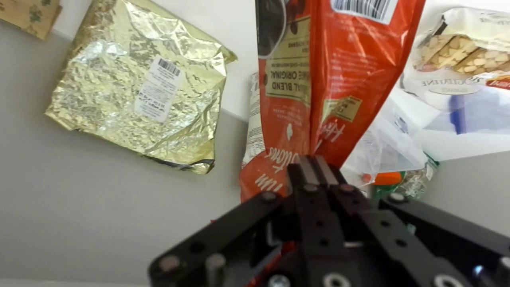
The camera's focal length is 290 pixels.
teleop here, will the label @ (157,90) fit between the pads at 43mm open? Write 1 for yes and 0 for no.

0

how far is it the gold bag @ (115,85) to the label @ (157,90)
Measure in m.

~0.069m.

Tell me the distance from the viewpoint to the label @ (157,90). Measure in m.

~0.509m.

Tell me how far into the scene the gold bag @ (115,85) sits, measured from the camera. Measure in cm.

~46.4cm.

